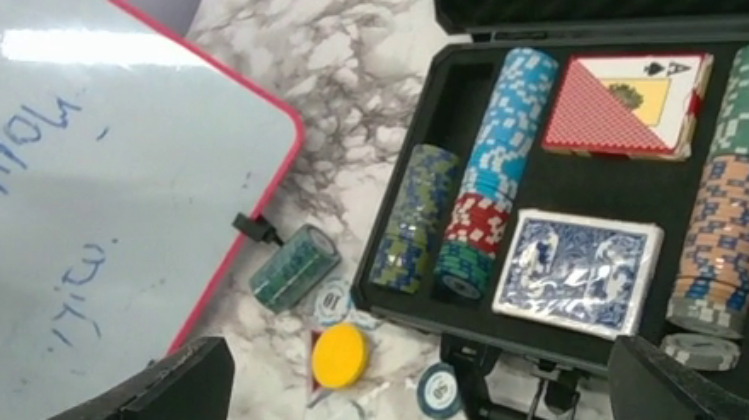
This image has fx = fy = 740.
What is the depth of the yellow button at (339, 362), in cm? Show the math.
True size ≈ 4.9 cm
Edge pixels: (339, 323), (339, 388)
Apparent size = 388 - 323 = 65 px
Depth = focal length × true size / apparent size = 740 × 4.9 / 65 = 55.8 cm
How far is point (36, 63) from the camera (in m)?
0.591
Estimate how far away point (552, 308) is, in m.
0.422
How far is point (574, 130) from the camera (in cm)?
45.3
